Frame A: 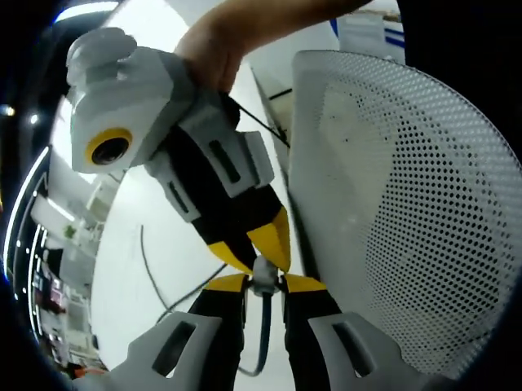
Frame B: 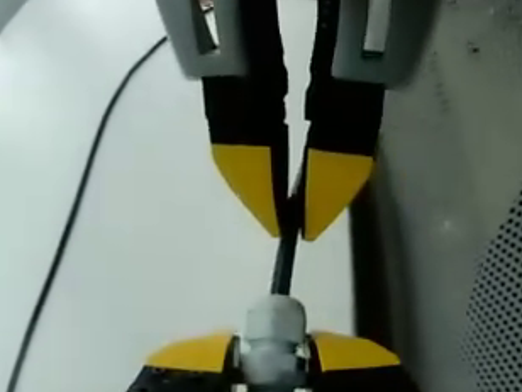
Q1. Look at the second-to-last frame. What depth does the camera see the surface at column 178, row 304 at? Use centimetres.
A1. 27.9 cm

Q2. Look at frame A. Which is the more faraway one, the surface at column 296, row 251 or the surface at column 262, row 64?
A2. The surface at column 262, row 64

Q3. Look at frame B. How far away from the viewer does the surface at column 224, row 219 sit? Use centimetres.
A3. 25.5 cm

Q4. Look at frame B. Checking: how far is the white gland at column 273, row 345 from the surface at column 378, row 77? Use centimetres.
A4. 7.9 cm

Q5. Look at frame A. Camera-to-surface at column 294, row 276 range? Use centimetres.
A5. 10.4 cm

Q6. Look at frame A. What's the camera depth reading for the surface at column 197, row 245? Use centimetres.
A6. 34.3 cm

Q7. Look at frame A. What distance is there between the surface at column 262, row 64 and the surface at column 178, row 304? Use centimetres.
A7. 239.0 cm

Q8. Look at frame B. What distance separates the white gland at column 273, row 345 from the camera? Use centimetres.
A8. 9.8 cm

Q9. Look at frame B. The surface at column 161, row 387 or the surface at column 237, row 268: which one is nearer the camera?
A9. The surface at column 161, row 387

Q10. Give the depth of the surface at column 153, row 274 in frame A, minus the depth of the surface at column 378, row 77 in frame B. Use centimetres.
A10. 26.9 cm

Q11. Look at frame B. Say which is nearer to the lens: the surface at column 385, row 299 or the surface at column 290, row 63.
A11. The surface at column 385, row 299

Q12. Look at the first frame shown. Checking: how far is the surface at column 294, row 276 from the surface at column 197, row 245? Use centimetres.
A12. 29.5 cm

